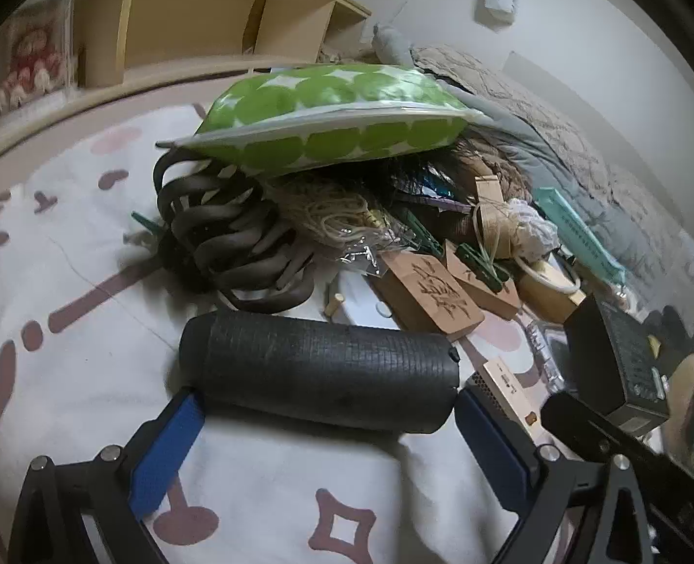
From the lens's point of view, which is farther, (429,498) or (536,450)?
(429,498)

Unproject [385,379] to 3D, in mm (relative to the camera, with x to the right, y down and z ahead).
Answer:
(13, 32, 96)

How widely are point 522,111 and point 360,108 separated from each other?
2.542 feet

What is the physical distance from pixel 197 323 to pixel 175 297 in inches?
1.66

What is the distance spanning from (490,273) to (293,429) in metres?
0.186

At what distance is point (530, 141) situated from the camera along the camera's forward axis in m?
0.596

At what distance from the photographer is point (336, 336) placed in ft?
0.334

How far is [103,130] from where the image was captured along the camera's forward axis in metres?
0.161

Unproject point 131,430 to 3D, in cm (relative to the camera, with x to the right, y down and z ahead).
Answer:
(-7.5, 5.1, 7.5)

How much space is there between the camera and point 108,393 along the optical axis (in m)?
0.078

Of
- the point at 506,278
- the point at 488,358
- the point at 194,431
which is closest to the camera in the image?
the point at 194,431

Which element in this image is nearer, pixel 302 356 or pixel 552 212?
pixel 302 356

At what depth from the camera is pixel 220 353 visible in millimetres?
89

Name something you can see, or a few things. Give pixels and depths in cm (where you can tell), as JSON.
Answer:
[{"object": "dark coiled clip", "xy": [232, 247], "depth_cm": 11.2}, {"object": "green dotted pouch", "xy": [330, 115], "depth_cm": 10.7}, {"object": "black mesh-textured roll", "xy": [320, 368]}]

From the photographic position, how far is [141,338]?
0.333ft

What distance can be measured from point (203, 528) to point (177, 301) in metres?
0.099

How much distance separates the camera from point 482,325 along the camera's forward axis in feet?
0.659

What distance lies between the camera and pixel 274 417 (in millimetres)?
106
